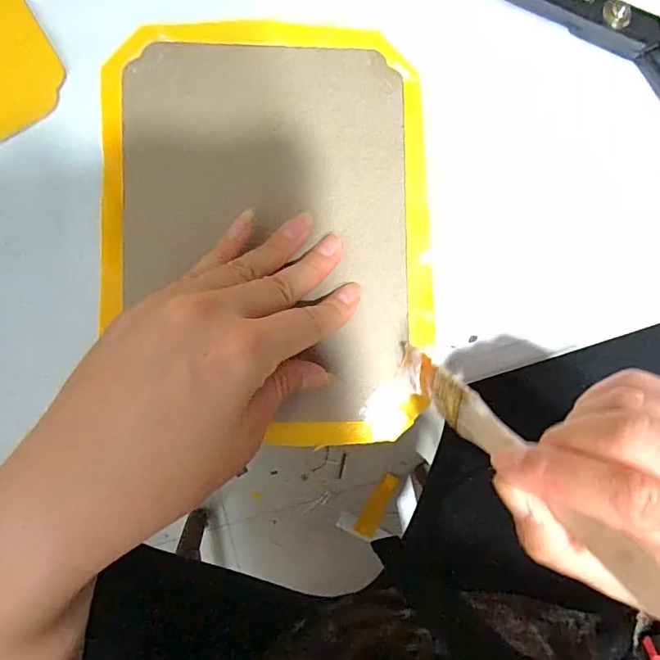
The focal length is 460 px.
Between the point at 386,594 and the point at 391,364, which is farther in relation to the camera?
the point at 386,594

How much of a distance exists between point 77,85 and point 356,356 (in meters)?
0.204

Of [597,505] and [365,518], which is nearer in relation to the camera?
[597,505]

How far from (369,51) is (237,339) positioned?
0.181 meters

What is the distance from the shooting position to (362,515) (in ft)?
3.060

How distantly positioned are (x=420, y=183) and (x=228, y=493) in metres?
0.859

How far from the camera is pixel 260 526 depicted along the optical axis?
0.918 m

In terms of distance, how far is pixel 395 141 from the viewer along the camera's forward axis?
0.806 feet

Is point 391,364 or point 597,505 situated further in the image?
point 391,364

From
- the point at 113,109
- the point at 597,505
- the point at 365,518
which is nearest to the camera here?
the point at 597,505

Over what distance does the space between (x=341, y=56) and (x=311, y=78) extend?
0.76 inches

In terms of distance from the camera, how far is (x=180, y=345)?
160mm

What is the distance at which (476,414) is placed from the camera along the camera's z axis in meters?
0.190

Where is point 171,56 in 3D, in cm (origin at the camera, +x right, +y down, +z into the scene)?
(-8.2, -14.2, 23.8)

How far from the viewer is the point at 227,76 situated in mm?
243

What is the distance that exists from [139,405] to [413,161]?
0.183 meters

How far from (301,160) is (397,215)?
59 millimetres

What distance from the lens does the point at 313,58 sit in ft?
0.805

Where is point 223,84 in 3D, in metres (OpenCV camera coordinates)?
(-0.057, -0.130, 0.243)

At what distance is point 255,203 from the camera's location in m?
0.245

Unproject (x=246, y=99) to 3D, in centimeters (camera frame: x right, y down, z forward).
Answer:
(-4.5, -12.3, 24.4)

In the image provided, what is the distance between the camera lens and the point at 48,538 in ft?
0.467

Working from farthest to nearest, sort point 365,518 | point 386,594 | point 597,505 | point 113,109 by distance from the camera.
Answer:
point 365,518 → point 386,594 → point 113,109 → point 597,505
